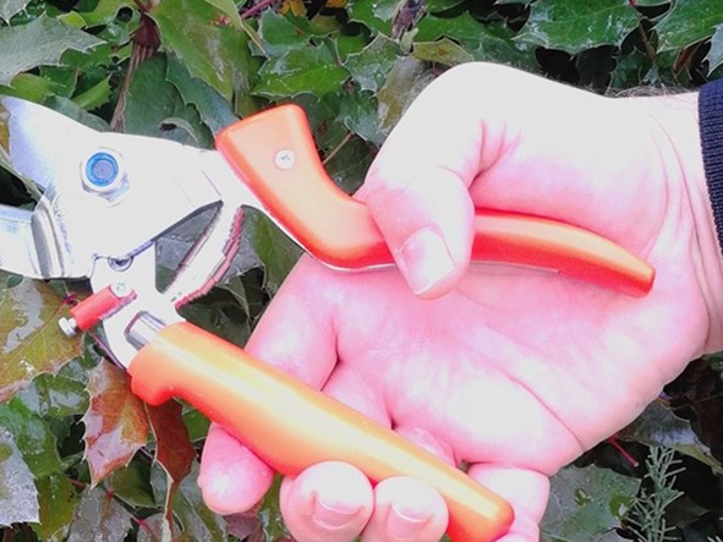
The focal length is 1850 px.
Determine whether the pruning shears seen at x=213, y=200 is positioned at a distance of less than 940mm from the camera.
Answer: Yes.
Let me know the depth of the orange handle seen at x=362, y=244.
Answer: 490mm.
What distance is the shears cutting head seen at x=97, y=213 from the camera at?
Answer: 481mm.
Is the spot at x=428, y=427 set back farther from the camera than the spot at x=339, y=428?
Answer: Yes.
Estimate depth: the spot at x=200, y=178.
Answer: 489mm.
Estimate depth: the spot at x=503, y=192.
Answer: 536mm.
